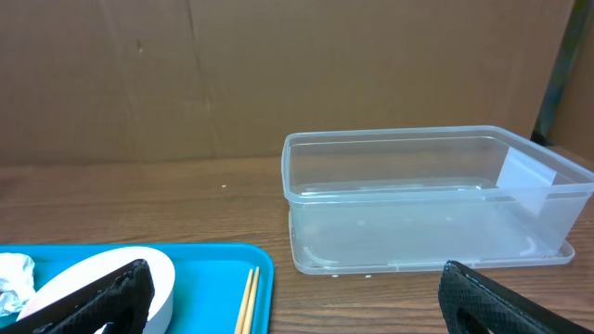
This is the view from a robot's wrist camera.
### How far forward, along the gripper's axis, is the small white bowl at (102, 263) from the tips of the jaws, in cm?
about 15.6 cm

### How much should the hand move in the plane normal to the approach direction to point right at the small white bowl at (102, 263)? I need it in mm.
left: 191 mm and down: 140 mm

